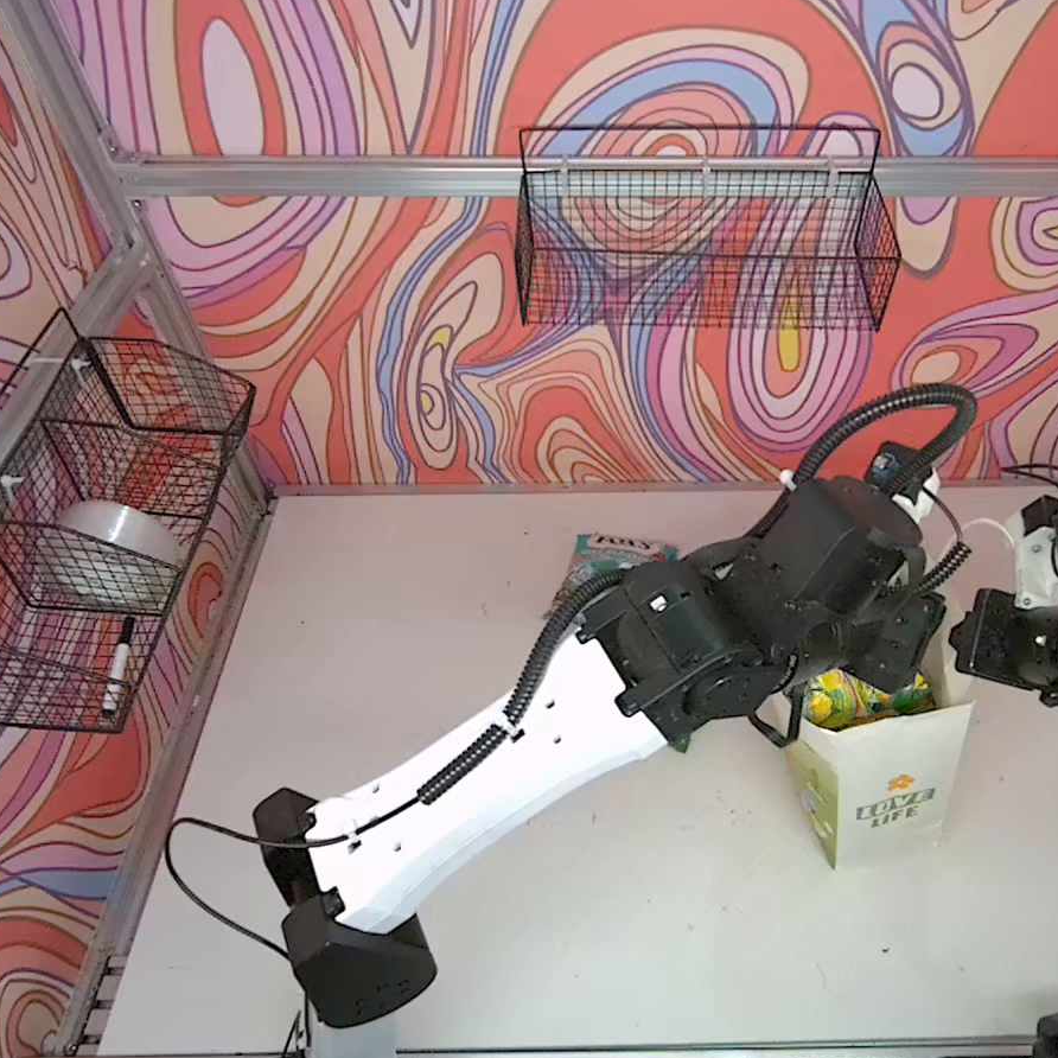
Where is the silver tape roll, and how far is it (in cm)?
(123, 530), 74.8 cm
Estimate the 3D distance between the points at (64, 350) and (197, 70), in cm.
30.6
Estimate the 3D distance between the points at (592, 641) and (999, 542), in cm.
40.8
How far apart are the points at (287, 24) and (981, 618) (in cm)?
83.7
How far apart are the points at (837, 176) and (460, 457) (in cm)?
61.5
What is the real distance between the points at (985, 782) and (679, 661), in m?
0.67
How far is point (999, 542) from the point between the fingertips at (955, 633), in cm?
10.1
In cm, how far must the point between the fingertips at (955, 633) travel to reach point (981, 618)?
11.1
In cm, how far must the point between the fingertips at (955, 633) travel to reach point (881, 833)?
20.7
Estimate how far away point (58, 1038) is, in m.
0.82
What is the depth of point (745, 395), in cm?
118.0
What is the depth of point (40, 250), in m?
0.83
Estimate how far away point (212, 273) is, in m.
1.01
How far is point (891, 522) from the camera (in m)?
0.45
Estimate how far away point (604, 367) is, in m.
1.14
